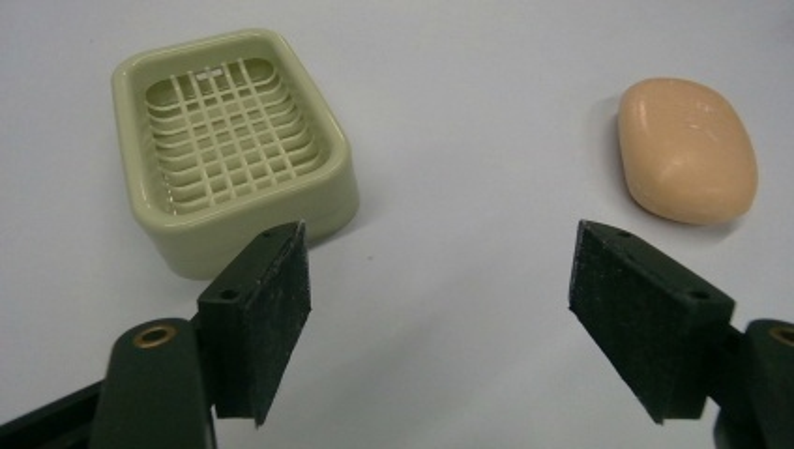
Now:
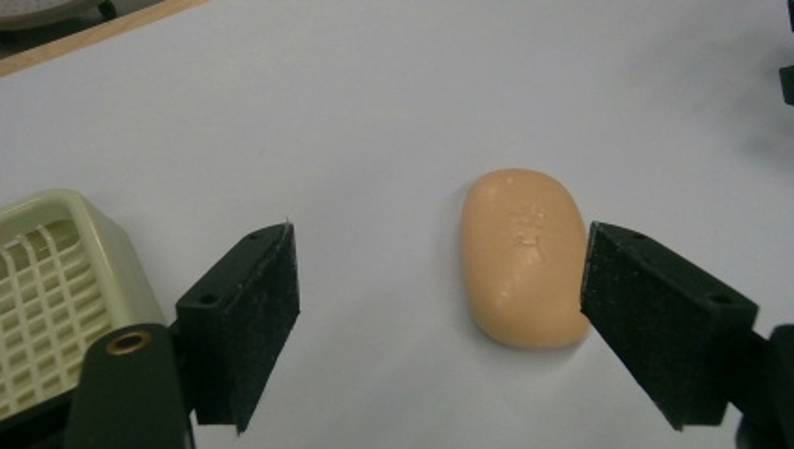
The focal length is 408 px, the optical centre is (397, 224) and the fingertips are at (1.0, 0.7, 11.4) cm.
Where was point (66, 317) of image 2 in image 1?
[270, 140]
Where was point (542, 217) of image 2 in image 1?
[706, 111]
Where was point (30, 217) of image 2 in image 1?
[236, 50]
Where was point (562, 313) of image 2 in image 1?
[730, 187]
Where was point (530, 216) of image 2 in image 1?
[695, 109]
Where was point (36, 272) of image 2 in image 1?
[237, 100]
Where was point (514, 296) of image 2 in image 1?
[676, 175]
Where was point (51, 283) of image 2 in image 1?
[251, 111]
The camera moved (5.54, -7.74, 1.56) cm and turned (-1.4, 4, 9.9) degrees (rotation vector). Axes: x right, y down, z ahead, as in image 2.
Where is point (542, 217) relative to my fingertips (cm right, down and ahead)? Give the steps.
In image 1: (706, 111)
Lens distortion: small
Corrected for the turn = (706, 111) rotated by (1.4, -4, -9.9) degrees = (642, 59)
Parallax in y = 59 − 217 = -158 px
Pixels from centre = 59 − 224 = -165 px
Depth = (focal length × move down − pixels from centre × move ahead) / parallax = (408 × (-7.74) − (-165) × 1.56) / (-158) = (-3157.92 − (-257.4)) / (-158) = -2900.52 / (-158) = 18.4 cm
Right of the camera = (x − centre x) × depth / focal length = (542 − 397) × 18.4 / 408 = 6.5 cm
Down from the camera = (y − centre y) × depth / focal length = (217 − 224) × 18.4 / 408 = -0.3 cm
From the fingertips = (right, down, depth) − fingertips = (6.5, -0.3, 18.4) − (1.0, 0.7, 11.4) = (5.5, -1.0, 7.0) cm
Between the fingers? no
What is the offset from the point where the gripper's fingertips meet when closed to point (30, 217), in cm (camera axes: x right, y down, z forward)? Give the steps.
In image 1: (236, 50)
Lens distortion: small
Corrected for the turn = (236, 50) rotated by (1.4, -4, -9.9) degrees = (170, 66)
Parallax in y = 66 − 217 = -151 px
Pixels from centre = 66 − 224 = -158 px
Depth = (focal length × move down − pixels from centre × move ahead) / parallax = (408 × (-7.74) − (-158) × 1.56) / (-151) = (-3157.92 − (-246.48)) / (-151) = -2911.44 / (-151) = 19.3 cm
Right of the camera = (x − centre x) × depth / focal length = (30 − 397) × 19.3 / 408 = -17.4 cm
Down from the camera = (y − centre y) × depth / focal length = (217 − 224) × 19.3 / 408 = -0.3 cm
From the fingertips = (right, down, depth) − fingertips = (-17.4, -0.3, 19.3) − (1.0, 0.7, 11.4) = (-18.4, -1.0, 7.9) cm
Between the fingers? no
